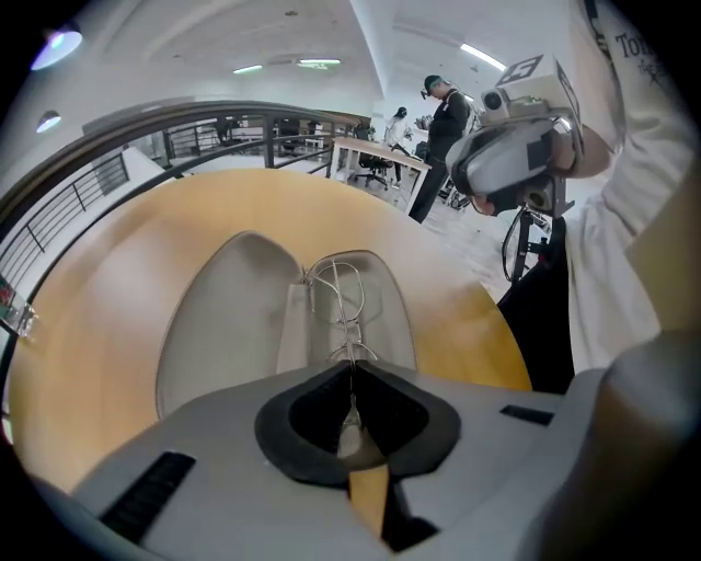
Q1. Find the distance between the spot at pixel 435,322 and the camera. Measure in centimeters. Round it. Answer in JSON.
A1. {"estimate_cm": 17}

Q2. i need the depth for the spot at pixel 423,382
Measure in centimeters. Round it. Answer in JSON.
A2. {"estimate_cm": 7}

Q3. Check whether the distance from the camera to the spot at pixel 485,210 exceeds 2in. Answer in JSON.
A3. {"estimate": true}

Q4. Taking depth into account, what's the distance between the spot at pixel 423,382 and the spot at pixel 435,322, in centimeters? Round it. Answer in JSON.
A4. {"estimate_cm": 12}

